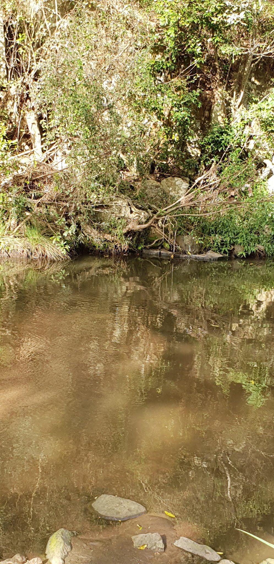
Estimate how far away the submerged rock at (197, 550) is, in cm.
212.1
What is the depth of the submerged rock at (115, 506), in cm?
236.3
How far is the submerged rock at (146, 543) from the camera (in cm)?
214.1
